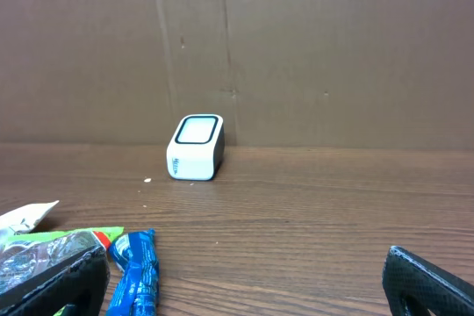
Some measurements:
<question>Which way, left or right, should the blue foil packet at x=134, y=301 be pushed, as seen from the camera, to bring it to the middle of the picture?</question>
<answer>right</answer>
<question>Does a band rising from the image's bottom edge touch the blue foil packet at x=134, y=301 before it touches the white rounded-square plastic scanner?</question>
<answer>yes</answer>
<question>If the gripper slid straight sideways into the white rounded-square plastic scanner, which side of the white rounded-square plastic scanner, as the camera sees it, would not take the hit, left or right?</question>
<answer>left</answer>
<question>Would rotating the camera to the right push the blue foil packet at x=134, y=301 further from the centre of view?</question>
<answer>yes</answer>
<question>With fake shallow focus locked on the nearest part of the scene, which of the white rounded-square plastic scanner or the blue foil packet at x=134, y=301 would look softer?</question>
<answer>the white rounded-square plastic scanner</answer>
<question>Using the usual image convention with the origin at the top-left corner, which has a greater row index: the blue foil packet at x=134, y=301 or the white rounded-square plastic scanner?</question>
<answer>the blue foil packet</answer>
